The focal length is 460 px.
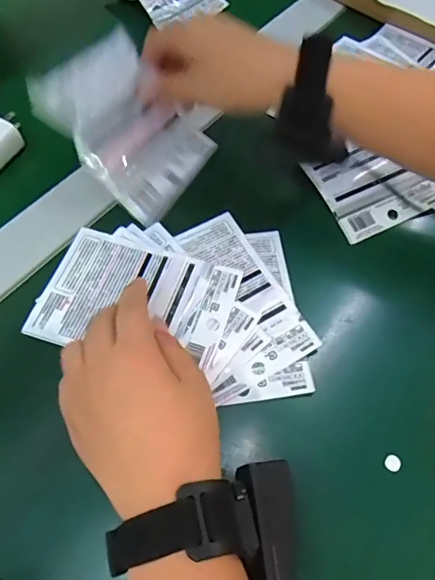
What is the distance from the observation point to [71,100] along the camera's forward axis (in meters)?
0.341

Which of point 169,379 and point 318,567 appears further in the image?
point 318,567

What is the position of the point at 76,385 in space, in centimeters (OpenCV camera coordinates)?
(-8.0, 5.4, 26.3)

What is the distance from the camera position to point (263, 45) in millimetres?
317

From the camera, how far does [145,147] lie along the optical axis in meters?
0.382

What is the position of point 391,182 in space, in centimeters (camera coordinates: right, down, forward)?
(15.0, -9.2, 38.8)

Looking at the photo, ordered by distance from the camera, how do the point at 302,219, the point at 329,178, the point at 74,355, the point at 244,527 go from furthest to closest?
the point at 302,219
the point at 329,178
the point at 74,355
the point at 244,527

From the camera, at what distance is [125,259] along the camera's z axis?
0.367 meters

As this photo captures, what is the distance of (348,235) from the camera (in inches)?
15.03

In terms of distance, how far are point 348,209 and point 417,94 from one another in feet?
0.375

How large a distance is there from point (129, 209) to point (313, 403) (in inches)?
8.21

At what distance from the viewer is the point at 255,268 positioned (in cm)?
36.3

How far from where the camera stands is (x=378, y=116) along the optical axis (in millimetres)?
308

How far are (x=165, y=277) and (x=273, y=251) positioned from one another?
9.0 centimetres

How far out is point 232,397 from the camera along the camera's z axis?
316 mm

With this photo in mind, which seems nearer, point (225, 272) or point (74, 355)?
point (74, 355)

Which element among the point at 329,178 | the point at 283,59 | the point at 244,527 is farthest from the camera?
the point at 329,178

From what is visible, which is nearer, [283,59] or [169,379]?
[169,379]

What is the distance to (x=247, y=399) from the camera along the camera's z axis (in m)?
0.315

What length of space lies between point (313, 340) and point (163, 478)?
0.497 feet

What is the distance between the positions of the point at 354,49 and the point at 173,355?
0.402 m

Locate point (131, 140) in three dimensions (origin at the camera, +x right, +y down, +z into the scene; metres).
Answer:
(-0.069, -0.120, 0.368)

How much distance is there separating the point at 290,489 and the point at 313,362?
9.0 centimetres
